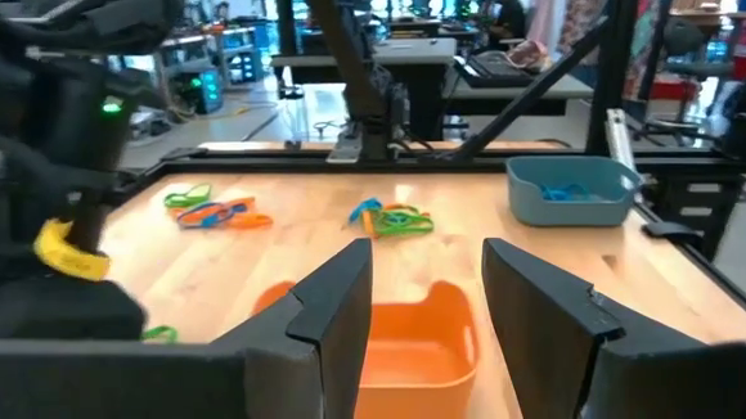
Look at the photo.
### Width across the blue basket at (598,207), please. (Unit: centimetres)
roughly 14.9 cm

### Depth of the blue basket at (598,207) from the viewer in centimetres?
roughly 49.5 cm

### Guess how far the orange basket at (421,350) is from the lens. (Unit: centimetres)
roughly 32.8 cm

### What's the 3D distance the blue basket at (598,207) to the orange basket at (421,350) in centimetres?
roughly 29.9 cm

